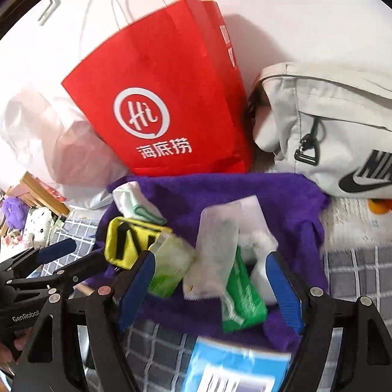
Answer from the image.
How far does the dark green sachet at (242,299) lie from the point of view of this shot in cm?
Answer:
15.7
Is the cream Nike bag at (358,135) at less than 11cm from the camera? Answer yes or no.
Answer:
No.
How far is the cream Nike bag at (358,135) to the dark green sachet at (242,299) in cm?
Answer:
21.6
